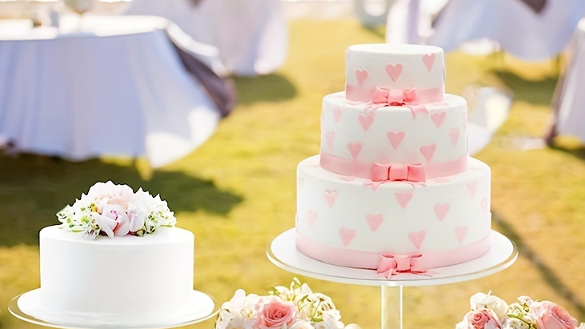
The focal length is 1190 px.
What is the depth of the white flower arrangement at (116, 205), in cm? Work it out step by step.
Endpoints: (56, 215), (169, 209)
True span ≈ 30.6 cm
Span in the image = sqrt((169 - 56)^2 + (215 - 209)^2) = 113 px
Depth = focal length * true span / span in the image = 1190 * 30.6 / 113 = 322.2 cm
